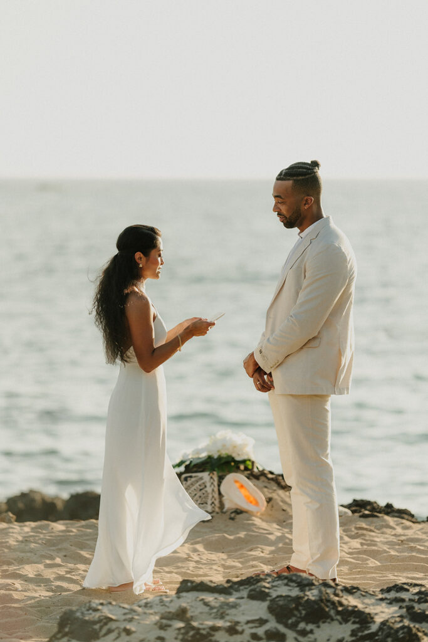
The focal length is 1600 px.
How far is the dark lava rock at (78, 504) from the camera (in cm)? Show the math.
Edge pixels: (63, 507), (99, 507)
Physical span ≈ 34.4 cm
Apparent span = 99 − 63 = 36 px
Distance = focal length × physical span / apparent span = 1600 × 34.4 / 36 = 1528.9 cm
